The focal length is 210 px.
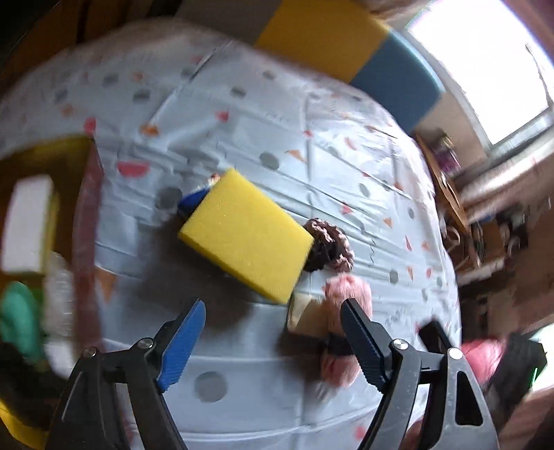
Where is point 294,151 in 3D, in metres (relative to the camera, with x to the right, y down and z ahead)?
(0.035, -0.142, 0.310)

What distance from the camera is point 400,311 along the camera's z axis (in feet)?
1.017

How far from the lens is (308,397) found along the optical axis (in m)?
0.187

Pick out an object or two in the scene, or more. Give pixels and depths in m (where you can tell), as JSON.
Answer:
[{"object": "rolled pink dishcloth", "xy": [347, 294]}, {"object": "yellow sponge", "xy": [247, 233], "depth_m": 0.159}, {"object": "white-yellow sponge", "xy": [28, 225]}, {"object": "pink-brown scrunchie", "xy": [334, 240]}]

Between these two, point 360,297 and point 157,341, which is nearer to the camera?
point 157,341

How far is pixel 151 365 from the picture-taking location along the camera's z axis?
6.1cm

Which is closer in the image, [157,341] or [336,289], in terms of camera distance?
[157,341]

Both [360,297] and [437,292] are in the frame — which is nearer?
[360,297]

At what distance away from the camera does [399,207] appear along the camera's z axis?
1.367 feet

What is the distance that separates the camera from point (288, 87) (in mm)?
395

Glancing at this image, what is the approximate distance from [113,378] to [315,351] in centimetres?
20.6

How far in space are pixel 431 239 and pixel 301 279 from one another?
0.435 m

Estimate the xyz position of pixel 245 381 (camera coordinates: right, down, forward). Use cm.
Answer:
(-2.5, 13.0, 16.7)

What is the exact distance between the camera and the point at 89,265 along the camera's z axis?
13.3 centimetres

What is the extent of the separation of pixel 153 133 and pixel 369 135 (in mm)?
483

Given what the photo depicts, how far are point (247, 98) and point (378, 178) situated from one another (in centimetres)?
31.7

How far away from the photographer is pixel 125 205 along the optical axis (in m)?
0.170

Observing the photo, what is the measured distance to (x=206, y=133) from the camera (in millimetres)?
242
